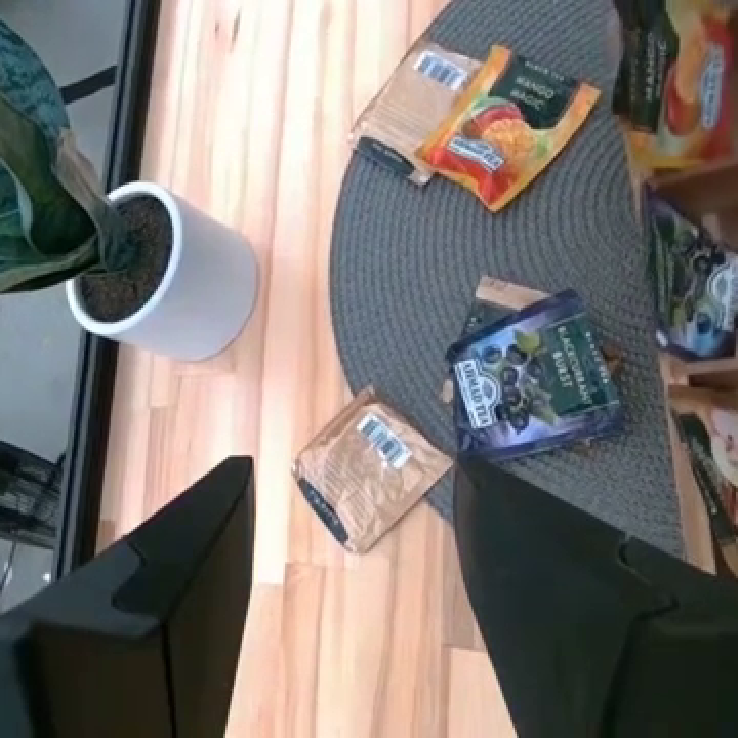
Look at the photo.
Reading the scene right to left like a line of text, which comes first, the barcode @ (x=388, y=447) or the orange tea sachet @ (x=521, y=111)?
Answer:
the orange tea sachet
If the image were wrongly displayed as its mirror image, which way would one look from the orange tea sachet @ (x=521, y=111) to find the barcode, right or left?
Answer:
right
